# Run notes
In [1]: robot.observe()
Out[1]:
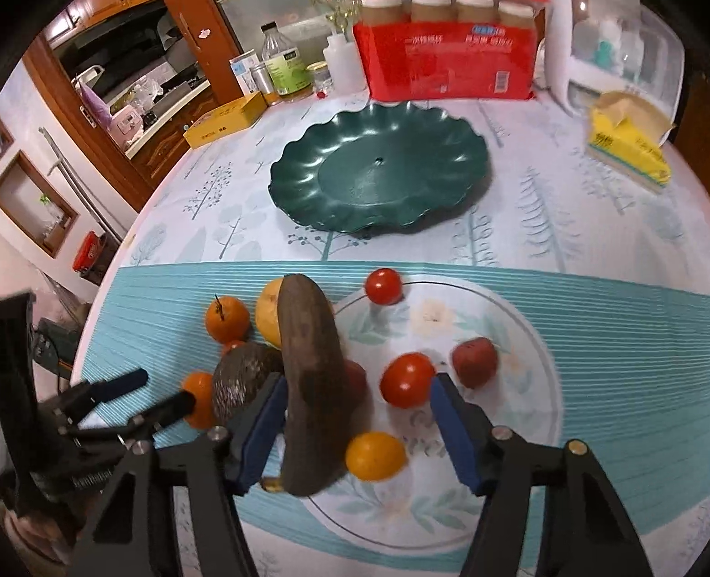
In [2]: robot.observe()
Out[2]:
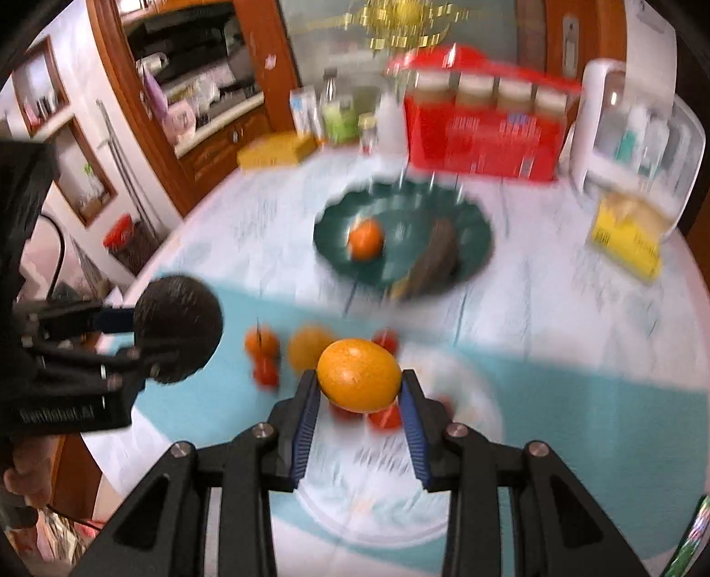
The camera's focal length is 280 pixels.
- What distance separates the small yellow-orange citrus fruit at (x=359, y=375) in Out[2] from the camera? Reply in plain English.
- Looks like 0.101 metres.
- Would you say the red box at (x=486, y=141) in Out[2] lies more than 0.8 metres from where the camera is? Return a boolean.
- false
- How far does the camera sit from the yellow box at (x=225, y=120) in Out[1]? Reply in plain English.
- 0.459 metres.
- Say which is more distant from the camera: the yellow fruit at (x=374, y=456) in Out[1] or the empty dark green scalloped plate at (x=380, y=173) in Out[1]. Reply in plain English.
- My answer is the empty dark green scalloped plate.
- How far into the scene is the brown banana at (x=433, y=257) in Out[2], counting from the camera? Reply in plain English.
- Somewhere near 0.280 metres.
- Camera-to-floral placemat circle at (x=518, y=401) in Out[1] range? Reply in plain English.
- 0.152 metres, roughly.
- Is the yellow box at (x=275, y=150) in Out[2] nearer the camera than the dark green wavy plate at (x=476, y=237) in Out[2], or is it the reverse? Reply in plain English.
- Going with the dark green wavy plate.
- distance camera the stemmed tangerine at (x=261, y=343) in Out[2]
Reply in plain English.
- The depth is 0.273 metres.
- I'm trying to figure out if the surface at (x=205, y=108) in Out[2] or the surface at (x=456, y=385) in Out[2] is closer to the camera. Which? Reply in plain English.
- the surface at (x=456, y=385) in Out[2]
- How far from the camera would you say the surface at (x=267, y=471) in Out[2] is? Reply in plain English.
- Roughly 0.059 metres.
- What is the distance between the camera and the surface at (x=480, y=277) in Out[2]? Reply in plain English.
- Maybe 0.318 metres.
